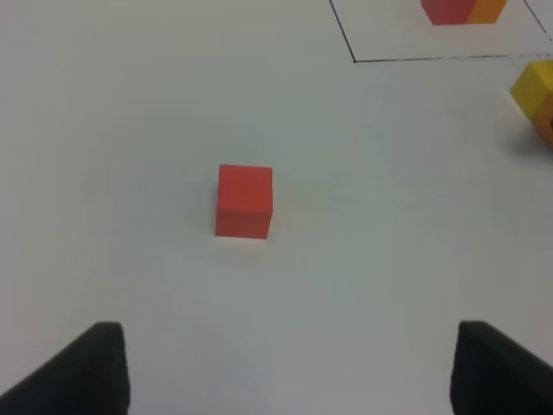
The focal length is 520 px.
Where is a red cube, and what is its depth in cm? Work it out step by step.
Pixel: (244, 194)
Endpoints: (243, 237), (247, 166)
Apparent span = √((247 − 243)² + (237 − 166)²) = 71 px
True span ≈ 5.4 cm
Distance = focal length × true span / apparent span = 520 × 5.4 / 71 = 39.5 cm
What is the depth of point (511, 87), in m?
0.546
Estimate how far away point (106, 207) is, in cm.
40.1
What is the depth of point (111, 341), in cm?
11.3
